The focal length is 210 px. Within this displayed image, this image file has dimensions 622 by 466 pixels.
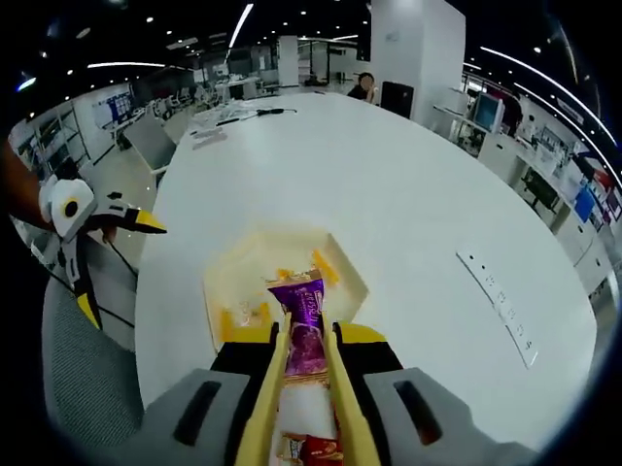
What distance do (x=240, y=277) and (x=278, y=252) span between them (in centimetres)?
7.0

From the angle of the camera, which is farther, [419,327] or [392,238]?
[392,238]

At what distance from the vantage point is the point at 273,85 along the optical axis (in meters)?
4.805

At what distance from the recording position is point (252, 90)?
4.164 metres

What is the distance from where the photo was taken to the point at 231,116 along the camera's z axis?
906mm

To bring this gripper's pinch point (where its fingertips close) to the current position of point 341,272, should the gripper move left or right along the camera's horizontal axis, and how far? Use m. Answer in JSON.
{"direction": "right", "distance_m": 0.035}

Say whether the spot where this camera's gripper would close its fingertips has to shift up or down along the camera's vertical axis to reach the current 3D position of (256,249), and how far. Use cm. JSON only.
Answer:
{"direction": "up", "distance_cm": 3.2}

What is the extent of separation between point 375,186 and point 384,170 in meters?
0.094

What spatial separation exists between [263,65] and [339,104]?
18.104 ft

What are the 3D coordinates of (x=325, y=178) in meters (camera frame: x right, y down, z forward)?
(0.040, -0.132, 0.471)

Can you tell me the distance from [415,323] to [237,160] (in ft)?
1.910

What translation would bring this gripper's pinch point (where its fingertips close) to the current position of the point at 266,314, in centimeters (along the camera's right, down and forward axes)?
(-6.4, 4.7, 11.7)

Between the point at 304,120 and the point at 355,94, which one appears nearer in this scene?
the point at 304,120

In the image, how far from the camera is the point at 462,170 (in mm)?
545

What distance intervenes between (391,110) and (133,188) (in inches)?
148.29

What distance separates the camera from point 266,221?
37.4 centimetres

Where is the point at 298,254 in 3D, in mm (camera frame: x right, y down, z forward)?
(-14, 32, 314)

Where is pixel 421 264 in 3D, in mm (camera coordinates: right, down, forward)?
(188, 51, 302)

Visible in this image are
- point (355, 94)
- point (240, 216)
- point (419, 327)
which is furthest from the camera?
point (355, 94)

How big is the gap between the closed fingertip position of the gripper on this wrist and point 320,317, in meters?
0.006

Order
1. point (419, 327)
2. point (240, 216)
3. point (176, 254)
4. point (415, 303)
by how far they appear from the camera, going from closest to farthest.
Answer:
point (419, 327), point (415, 303), point (176, 254), point (240, 216)

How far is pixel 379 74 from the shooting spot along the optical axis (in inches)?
87.62

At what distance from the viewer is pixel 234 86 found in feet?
13.076

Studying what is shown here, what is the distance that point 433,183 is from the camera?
0.468m

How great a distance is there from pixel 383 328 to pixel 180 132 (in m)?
4.839

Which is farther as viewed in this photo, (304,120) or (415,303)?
(304,120)

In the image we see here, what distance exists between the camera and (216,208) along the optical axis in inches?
15.93
